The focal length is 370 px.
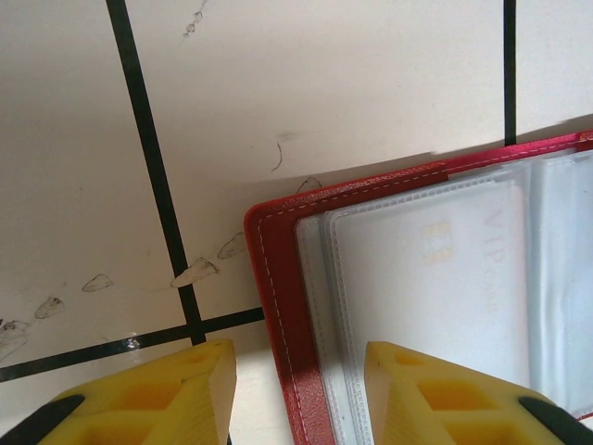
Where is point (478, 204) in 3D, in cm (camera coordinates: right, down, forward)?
(5.0, -0.5, 9.8)

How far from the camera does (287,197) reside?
95mm

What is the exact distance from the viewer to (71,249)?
8.9 centimetres

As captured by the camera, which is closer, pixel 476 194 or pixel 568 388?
pixel 476 194

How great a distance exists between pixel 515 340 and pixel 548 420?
0.210 feet

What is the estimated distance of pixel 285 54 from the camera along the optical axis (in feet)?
0.29

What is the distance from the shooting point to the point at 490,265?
0.10m

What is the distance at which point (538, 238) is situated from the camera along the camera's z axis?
106 millimetres

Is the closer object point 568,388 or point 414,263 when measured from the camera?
point 414,263

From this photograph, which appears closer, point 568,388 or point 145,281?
point 145,281

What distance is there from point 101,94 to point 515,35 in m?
0.11

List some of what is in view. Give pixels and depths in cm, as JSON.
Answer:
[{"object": "pale card", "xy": [426, 287], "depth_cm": 10.2}]

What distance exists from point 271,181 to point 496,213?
0.06 meters

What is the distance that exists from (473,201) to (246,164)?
0.201ft

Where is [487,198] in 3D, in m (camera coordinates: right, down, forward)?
(0.052, -0.007, 0.098)

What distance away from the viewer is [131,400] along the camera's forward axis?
0.07m

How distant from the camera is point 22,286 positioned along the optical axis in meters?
0.09

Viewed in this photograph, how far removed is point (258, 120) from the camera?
3.61 inches
